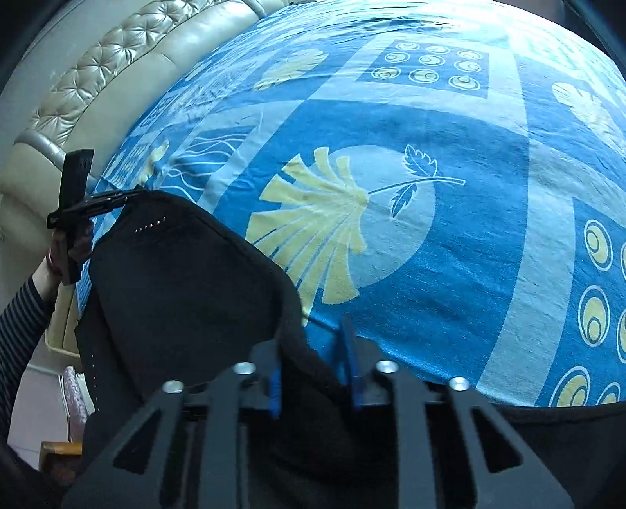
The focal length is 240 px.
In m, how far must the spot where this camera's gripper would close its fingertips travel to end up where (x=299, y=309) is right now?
0.015

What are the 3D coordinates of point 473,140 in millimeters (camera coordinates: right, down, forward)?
(118, -92, 135)

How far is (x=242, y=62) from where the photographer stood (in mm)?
426

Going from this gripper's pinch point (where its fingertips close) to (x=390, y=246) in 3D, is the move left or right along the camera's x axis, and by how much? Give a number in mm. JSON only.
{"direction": "right", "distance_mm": 41}

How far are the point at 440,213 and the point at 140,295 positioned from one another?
251 mm

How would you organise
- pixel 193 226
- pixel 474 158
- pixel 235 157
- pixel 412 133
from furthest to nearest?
pixel 235 157 → pixel 193 226 → pixel 412 133 → pixel 474 158

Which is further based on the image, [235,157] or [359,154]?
[235,157]

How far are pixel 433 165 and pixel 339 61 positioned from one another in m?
0.244

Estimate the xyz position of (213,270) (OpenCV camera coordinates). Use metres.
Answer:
(-0.076, 0.005, 0.166)

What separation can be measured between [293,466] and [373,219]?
15.0cm

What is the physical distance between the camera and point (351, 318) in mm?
124

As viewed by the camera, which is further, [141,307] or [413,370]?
[141,307]

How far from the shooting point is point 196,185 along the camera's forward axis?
0.775 feet

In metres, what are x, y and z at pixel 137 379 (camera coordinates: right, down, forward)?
(-0.149, 0.097, 0.141)

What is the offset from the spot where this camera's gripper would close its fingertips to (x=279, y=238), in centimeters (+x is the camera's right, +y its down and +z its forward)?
(-2.6, -5.3, 3.3)

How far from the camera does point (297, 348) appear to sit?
11.2 centimetres

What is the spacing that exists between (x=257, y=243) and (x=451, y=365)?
0.477 feet

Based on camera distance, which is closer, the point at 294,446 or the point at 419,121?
the point at 294,446

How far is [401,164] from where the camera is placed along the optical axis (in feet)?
0.491

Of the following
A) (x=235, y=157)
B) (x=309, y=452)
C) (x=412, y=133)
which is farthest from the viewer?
(x=235, y=157)

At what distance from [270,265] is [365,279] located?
0.194 ft

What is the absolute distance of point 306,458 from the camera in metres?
0.093

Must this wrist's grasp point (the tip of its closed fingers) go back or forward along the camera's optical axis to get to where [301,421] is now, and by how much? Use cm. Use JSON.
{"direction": "back", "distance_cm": 2.8}

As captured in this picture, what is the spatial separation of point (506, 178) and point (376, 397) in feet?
0.513

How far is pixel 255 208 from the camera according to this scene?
182 mm

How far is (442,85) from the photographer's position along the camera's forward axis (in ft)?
0.546

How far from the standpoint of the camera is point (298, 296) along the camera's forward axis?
0.458 ft
